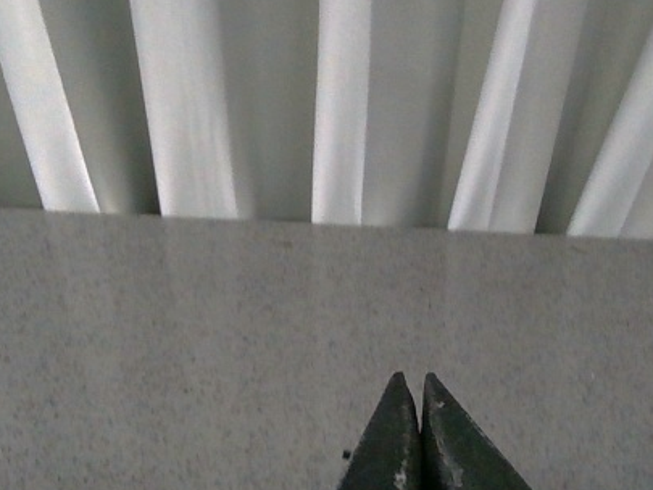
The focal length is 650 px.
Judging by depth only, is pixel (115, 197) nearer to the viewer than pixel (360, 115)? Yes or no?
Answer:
No
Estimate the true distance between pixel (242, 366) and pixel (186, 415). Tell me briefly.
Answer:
The distance separating pixel (242, 366) and pixel (186, 415) is roughly 5.9 centimetres.
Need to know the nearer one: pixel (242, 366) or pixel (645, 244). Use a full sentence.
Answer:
Of pixel (242, 366) and pixel (645, 244), nearest the camera position is pixel (242, 366).
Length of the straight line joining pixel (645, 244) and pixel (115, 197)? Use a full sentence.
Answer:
The real-world distance between pixel (645, 244) and pixel (115, 197) is approximately 54.0 centimetres.
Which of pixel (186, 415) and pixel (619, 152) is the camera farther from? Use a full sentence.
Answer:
Checking pixel (186, 415) against pixel (619, 152), the farther from the camera turns out to be pixel (619, 152).
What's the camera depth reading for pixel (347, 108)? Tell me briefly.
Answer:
By my estimate, pixel (347, 108) is 57.5 centimetres from the camera.
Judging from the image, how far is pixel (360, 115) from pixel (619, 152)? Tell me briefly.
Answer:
From pixel (360, 115) to pixel (619, 152) it is 23.9 centimetres.
